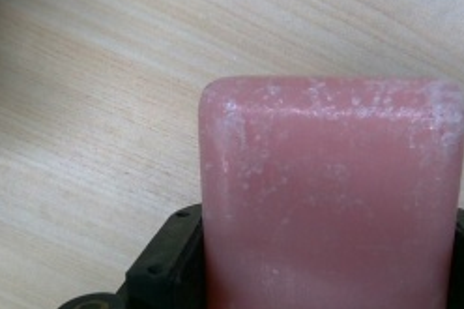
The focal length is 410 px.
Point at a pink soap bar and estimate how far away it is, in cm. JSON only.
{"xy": [330, 152], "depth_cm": 7.4}
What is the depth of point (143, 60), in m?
0.150
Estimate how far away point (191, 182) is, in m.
0.160
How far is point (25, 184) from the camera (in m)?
0.164
